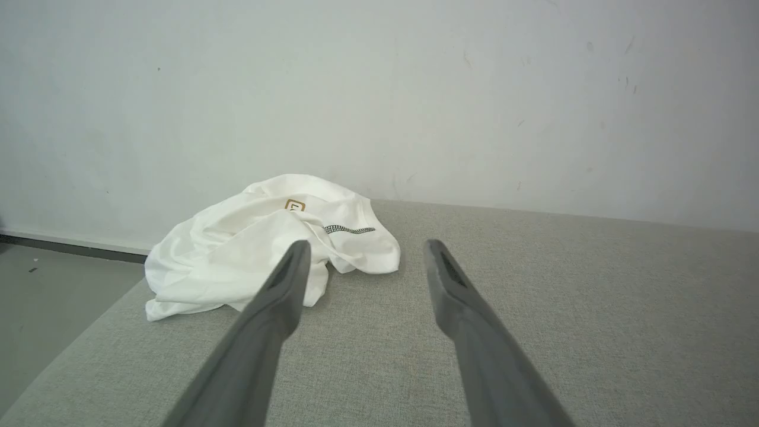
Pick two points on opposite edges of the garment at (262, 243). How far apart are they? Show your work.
Real span ~ 27.2 cm
Edges: (149, 254), (388, 232)
Apparent span = sqrt((388 - 149)**2 + (254 - 232)**2) = 240 px
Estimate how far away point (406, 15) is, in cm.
49.4
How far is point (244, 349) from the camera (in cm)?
6.3
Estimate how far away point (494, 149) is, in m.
0.579
